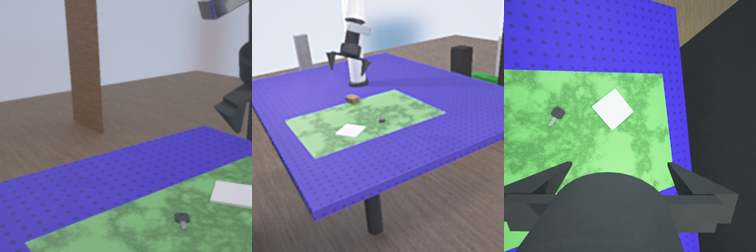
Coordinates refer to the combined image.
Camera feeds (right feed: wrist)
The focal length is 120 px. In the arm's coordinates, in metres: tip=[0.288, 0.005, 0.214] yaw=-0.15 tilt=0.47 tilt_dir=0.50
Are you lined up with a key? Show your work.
Key: at (556, 114)
Spot straight below the gripper: (598, 143)
Gap right in the image ≈ -0.078 m
Gap up in the image ≈ 0.058 m
Image right, in the arm's axes = (cos(yaw), sin(yaw)) = (cos(-0.15), sin(-0.15)) = (0.989, -0.149)
Image up, in the arm's axes = (-sin(yaw), cos(yaw)) = (0.149, 0.989)
Move = gap right × image right + gap up × image up = -0.078 × (0.989, -0.149) + 0.058 × (0.149, 0.989) = (-0.069, 0.069) m
Goal = tip + move = (0.288, 0.005) + (-0.069, 0.069) = (0.219, 0.074) m
Length of the move = √((-0.069)² + 0.069²) = 0.098 m
Lined up (within 0.02 m)? 0.098 ≥ 0.02, so no
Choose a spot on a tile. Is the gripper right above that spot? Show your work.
Tile: at (613, 109)
Spot straight below the gripper: (598, 143)
Gap right in the image ≈ 0.031 m
Gap up in the image ≈ 0.075 m
Image right, in the arm's axes = (cos(yaw), sin(yaw)) = (cos(-0.15), sin(-0.15)) = (0.989, -0.149)
Image up, in the arm's axes = (-sin(yaw), cos(yaw)) = (0.149, 0.989)
Move = gap right × image right + gap up × image up = 0.031 × (0.989, -0.149) + 0.075 × (0.149, 0.989) = (0.042, 0.070) m
Goal = tip + move = (0.288, 0.005) + (0.042, 0.070) = (0.330, 0.075) m
Length of the move = √(0.042² + 0.070²) = 0.082 m
Lined up (within 0.02 m)? 0.082 ≥ 0.02, so no
